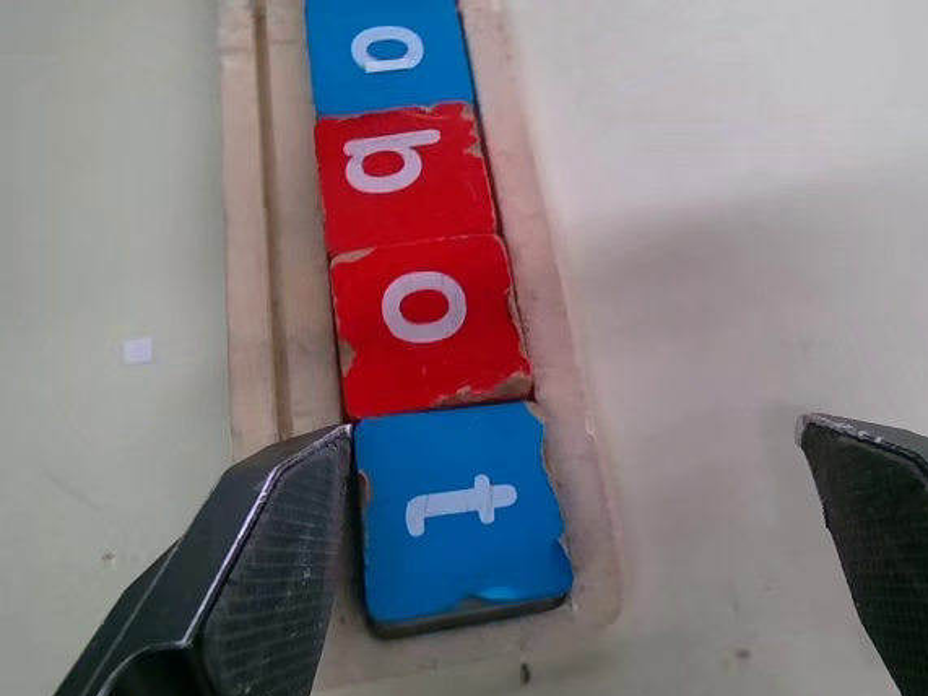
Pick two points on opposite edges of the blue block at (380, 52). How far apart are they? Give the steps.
True size ≈ 3.1 cm
Endpoints: (311, 60), (463, 44)
Size in pixels = √((463 - 311)² + (60 - 44)²) = 153 px
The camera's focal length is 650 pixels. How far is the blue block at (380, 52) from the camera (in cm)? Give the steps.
Distance = focal length × true size / size in pixels = 650 × 3.1 / 153 = 13.2 cm
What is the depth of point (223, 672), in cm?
5.9
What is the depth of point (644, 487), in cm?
11.7
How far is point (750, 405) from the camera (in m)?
0.12
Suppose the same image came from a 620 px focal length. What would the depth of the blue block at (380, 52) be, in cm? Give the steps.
Distance = focal length × true size / size in pixels = 620 × 3.1 / 153 = 12.6 cm
